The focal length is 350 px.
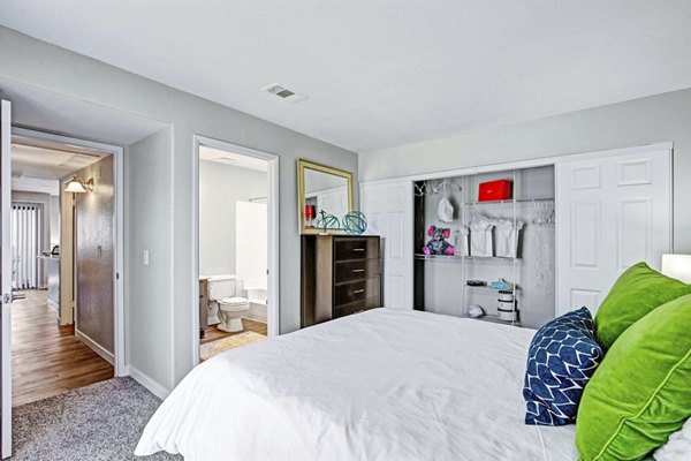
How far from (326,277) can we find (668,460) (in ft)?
10.2

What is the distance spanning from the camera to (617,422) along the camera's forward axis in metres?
0.85

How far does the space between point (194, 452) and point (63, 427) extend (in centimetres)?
170

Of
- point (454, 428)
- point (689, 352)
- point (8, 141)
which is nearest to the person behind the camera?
point (689, 352)

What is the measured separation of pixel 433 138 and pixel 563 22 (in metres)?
2.25

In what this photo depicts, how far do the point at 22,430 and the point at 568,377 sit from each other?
3226mm

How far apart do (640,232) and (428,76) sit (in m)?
2.23

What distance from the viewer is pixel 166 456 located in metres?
2.08

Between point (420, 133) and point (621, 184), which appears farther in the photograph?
point (420, 133)

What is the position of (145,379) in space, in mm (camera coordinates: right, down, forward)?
(-1741, 1300, 3080)

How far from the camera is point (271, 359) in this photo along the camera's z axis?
1.64 metres

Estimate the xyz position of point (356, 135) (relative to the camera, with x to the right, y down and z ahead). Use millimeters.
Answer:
(127, -1103, 4102)

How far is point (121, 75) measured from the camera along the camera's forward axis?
2504mm

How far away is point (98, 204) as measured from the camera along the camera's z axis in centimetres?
384

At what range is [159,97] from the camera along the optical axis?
2.72m

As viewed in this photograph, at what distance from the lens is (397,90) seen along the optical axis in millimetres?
2885

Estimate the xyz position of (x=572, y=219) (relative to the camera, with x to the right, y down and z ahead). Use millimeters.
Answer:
(2129, -102, 3309)

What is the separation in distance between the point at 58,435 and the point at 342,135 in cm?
354

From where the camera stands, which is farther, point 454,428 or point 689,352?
point 454,428

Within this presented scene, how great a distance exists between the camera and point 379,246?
455 centimetres

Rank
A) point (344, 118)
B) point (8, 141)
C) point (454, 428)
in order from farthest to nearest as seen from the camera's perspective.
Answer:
point (344, 118), point (8, 141), point (454, 428)

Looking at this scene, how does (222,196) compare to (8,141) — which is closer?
(8,141)

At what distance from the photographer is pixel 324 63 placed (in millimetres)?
2453
